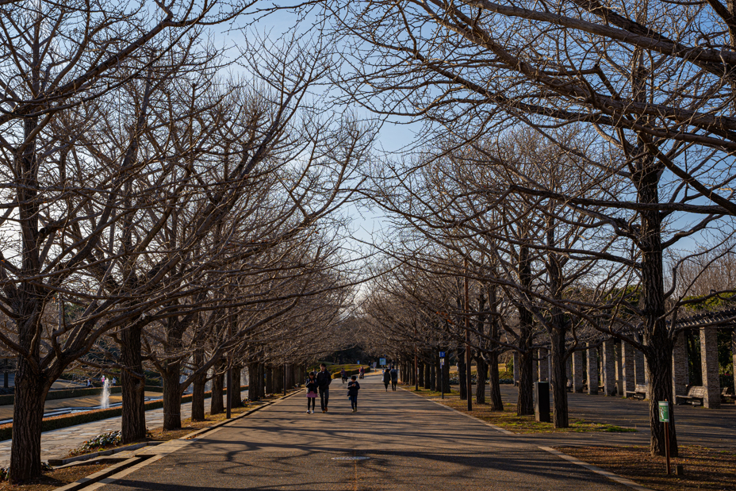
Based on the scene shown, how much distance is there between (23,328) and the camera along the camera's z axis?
36.7 ft

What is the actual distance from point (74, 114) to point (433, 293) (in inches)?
781

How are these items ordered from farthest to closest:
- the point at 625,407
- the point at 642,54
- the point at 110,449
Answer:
1. the point at 625,407
2. the point at 110,449
3. the point at 642,54

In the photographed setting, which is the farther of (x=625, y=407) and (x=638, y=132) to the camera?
(x=625, y=407)

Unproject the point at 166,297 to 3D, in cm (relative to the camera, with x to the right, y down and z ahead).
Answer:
(-285, 74, 946)

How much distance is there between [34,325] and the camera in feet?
36.1

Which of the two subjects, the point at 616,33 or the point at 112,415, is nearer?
the point at 616,33

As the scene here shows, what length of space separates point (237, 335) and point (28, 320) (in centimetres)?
665

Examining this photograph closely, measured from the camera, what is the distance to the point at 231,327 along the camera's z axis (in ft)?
77.7

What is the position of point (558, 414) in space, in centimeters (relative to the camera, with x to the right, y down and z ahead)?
(512, 454, 1803)

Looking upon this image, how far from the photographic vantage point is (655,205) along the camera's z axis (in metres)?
8.34

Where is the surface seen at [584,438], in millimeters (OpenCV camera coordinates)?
(5052, 4490, 15647)

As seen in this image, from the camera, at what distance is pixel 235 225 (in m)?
10.8

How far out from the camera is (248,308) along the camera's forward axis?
60.8 ft

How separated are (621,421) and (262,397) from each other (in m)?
25.0

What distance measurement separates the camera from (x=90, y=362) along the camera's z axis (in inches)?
615

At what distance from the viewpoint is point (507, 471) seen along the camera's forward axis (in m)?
10.8

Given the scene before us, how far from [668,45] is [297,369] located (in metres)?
69.6

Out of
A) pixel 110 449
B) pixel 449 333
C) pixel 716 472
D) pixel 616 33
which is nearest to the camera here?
pixel 616 33

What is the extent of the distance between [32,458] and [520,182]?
9.65 meters

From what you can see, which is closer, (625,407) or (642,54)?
(642,54)

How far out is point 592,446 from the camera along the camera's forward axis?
14.1m

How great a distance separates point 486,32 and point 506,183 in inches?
177
